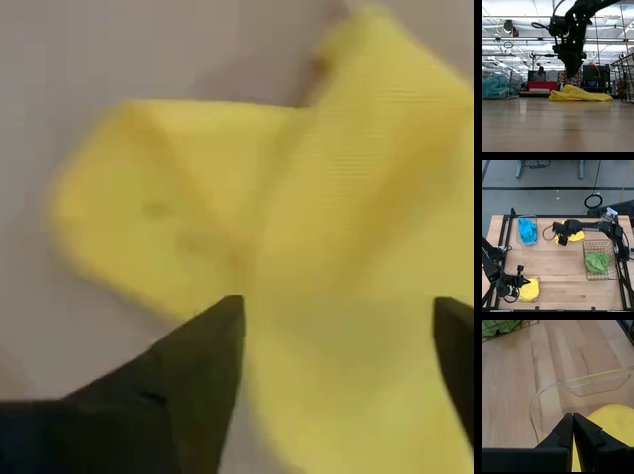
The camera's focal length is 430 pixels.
Distance the end effector must still advance to draw even with the yellow cloth @ (325, 226)? I need it in centimeters.
=> 7 cm
